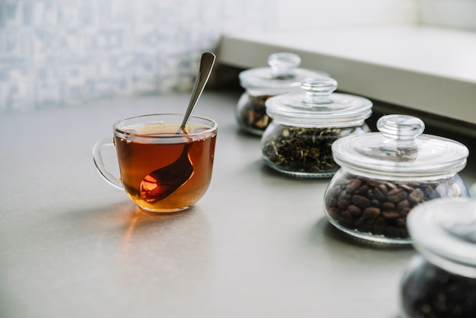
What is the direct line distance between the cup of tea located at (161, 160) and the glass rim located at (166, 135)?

21 mm

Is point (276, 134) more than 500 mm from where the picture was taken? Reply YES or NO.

YES

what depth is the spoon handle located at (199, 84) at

865 mm

